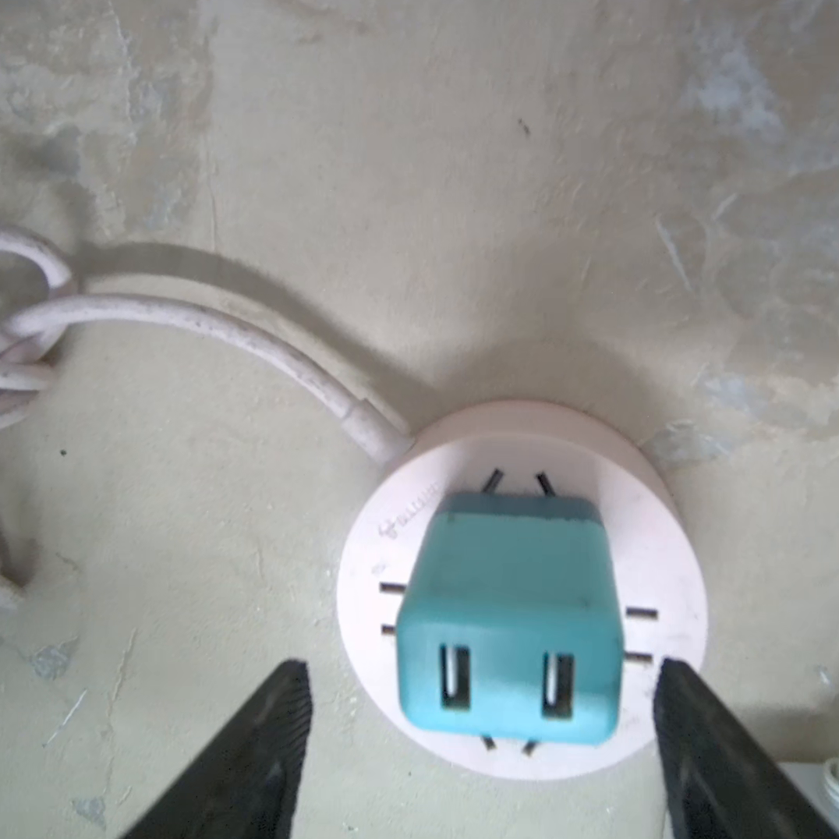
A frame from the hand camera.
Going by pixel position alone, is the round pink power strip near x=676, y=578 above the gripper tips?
yes

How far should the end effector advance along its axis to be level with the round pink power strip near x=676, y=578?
roughly 3.8 centimetres

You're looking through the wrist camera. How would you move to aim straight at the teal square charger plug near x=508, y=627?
right 0.5 centimetres, then up 1.5 centimetres

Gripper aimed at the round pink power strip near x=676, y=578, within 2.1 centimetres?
no

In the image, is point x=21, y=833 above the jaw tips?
no

